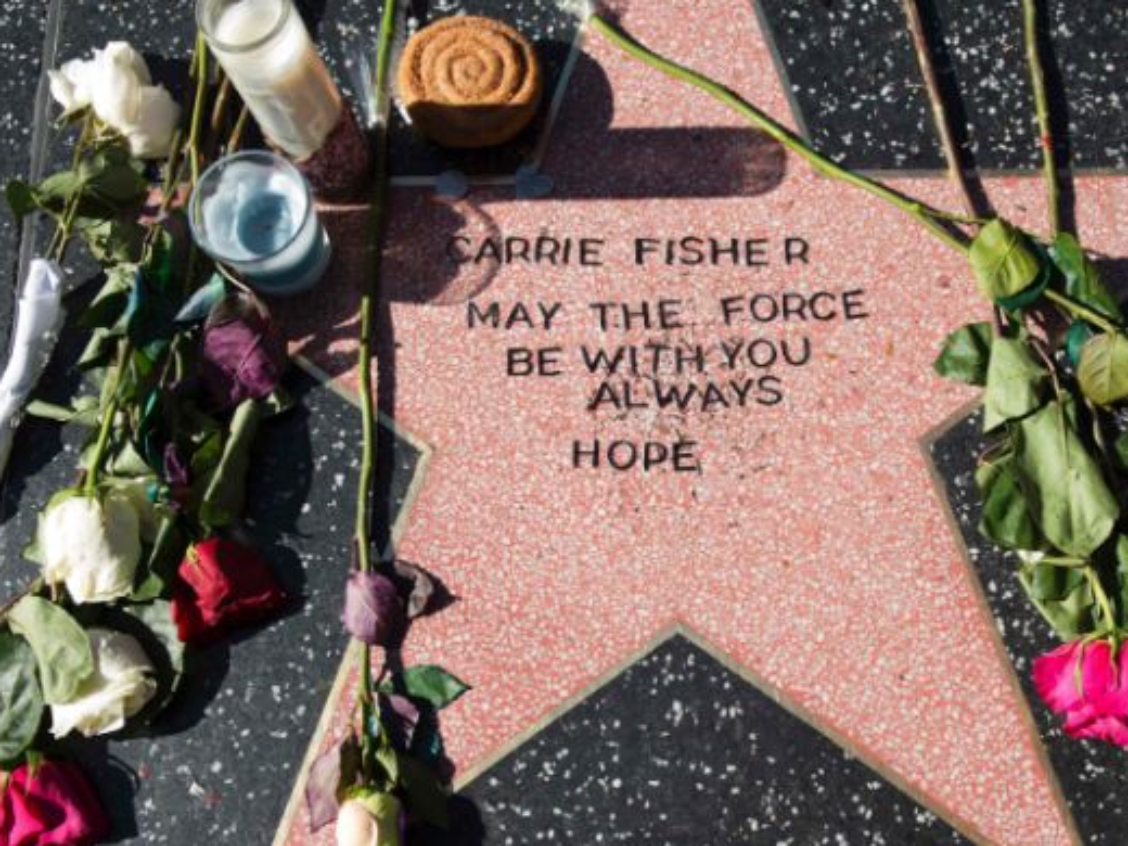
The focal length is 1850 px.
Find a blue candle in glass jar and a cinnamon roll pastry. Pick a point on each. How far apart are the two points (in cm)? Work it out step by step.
Blue candle in glass jar: pixel (261, 222), depth ≈ 121.0 cm
Cinnamon roll pastry: pixel (469, 81), depth ≈ 124.4 cm
Gap across the image ≈ 16.6 cm
Depth gap = 124.4 − 121.0 = 3.4 cm
Total distance = √(gap across the image² + depth gap²) = √(16.6² + 3.4²) = 16.9 cm
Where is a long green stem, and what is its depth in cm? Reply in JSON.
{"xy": [1040, 92], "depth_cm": 127.9}
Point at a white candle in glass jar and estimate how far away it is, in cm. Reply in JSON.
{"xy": [270, 59], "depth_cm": 114.7}
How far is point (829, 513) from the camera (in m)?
1.234
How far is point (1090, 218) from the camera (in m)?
1.270
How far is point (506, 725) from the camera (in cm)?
121.6
